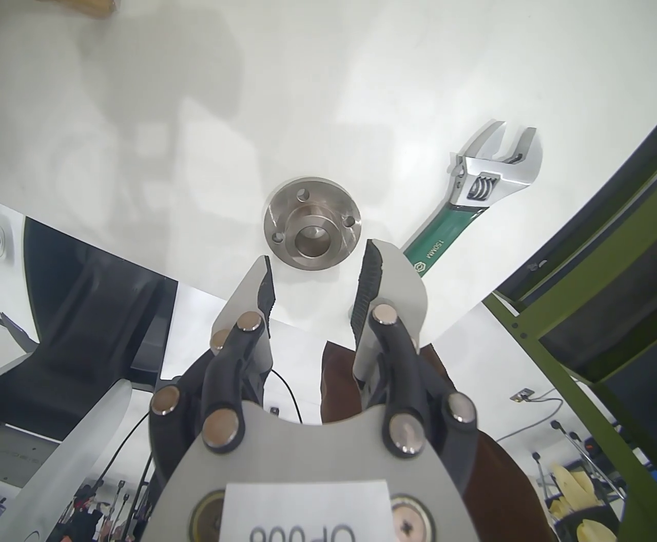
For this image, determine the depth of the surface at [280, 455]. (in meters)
The estimated depth of the surface at [280, 455] from the camera is 0.054 m.
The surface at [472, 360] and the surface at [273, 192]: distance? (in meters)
Measured point to point, the surface at [472, 360] and the surface at [273, 192] are 1.502 m apart.
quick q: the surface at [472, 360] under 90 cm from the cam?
no
